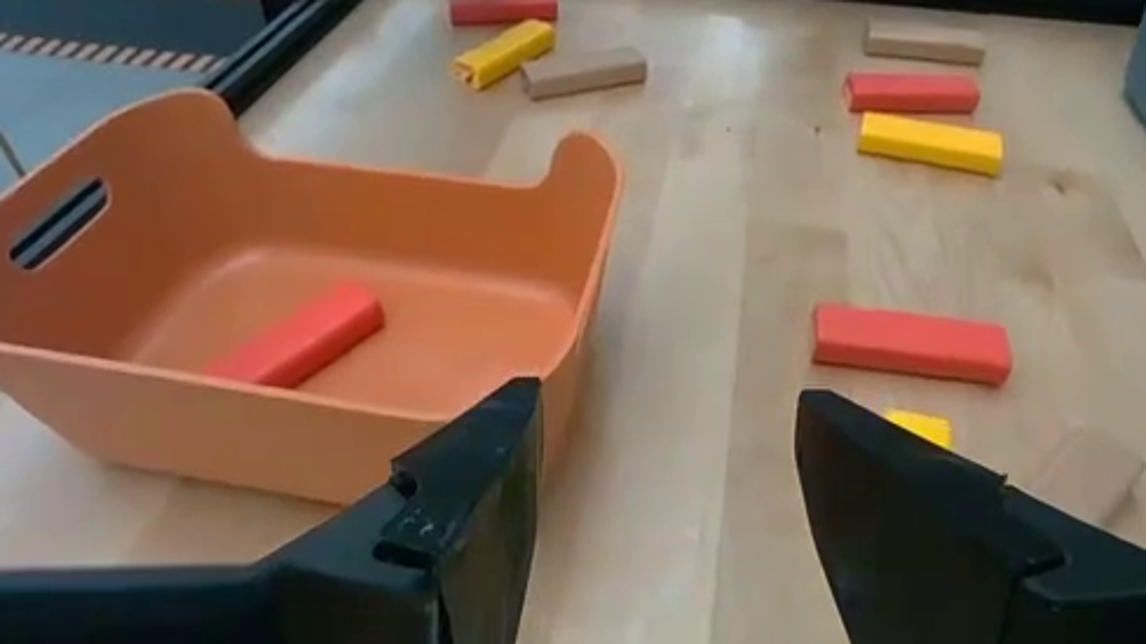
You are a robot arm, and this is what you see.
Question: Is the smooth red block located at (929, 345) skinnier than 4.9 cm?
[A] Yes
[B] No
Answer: [A]

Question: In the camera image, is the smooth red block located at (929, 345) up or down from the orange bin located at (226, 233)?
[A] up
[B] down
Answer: [B]

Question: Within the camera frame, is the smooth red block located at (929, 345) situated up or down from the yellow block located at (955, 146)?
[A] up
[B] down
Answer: [B]

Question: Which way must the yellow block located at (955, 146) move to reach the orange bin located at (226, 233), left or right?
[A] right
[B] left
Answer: [B]

